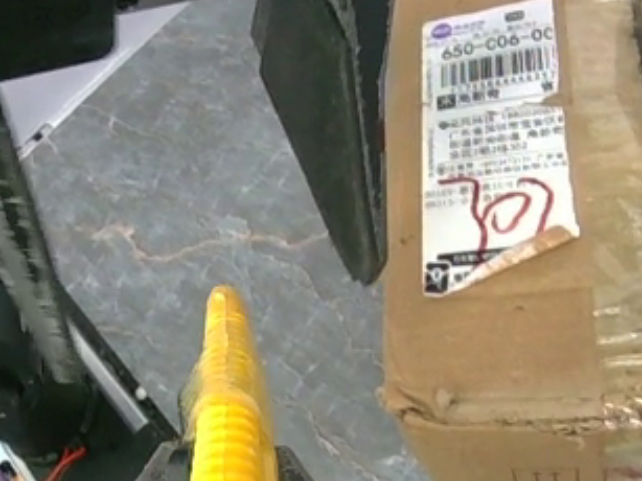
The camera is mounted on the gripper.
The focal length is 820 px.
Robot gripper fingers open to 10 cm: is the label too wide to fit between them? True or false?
false
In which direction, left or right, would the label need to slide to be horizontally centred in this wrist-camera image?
left
